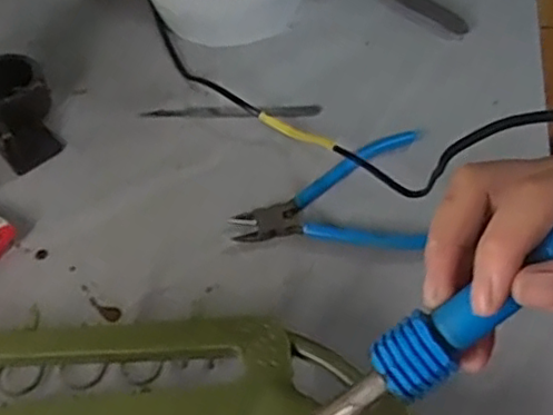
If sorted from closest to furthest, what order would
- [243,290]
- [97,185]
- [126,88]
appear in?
[243,290], [97,185], [126,88]

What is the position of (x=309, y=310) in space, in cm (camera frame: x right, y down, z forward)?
(2.2, 6.6, 45.3)

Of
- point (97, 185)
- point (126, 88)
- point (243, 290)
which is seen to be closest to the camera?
point (243, 290)

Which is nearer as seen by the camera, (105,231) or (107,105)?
(105,231)

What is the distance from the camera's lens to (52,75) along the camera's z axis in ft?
1.94

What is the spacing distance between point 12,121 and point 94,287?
14.9 cm

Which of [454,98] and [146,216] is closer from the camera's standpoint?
[146,216]

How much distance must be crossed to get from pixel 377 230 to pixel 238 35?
22.3 centimetres

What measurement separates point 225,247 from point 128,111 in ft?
0.53

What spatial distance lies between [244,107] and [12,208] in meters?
0.18

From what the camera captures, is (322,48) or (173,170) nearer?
(173,170)

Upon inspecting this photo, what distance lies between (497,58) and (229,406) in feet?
1.23

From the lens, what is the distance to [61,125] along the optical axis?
565mm

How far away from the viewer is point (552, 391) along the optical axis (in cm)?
39.3

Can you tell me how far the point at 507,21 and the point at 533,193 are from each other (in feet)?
1.32

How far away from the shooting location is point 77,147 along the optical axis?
55.1cm

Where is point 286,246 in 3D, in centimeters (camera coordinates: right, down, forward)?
(0.7, 2.6, 47.0)

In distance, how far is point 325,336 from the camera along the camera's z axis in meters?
0.45

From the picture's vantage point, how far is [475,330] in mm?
244

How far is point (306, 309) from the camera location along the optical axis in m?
0.45

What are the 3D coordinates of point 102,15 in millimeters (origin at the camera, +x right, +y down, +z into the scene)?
(-158, -176, 647)

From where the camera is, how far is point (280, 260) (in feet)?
1.53

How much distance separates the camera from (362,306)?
45.0cm
